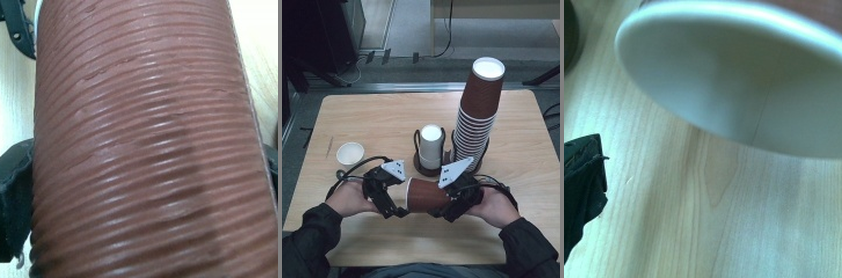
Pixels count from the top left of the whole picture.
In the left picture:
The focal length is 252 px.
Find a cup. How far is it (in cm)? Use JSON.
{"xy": [149, 144], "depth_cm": 5.4}
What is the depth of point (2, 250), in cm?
7.2
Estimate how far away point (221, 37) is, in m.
0.069
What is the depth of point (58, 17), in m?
0.072
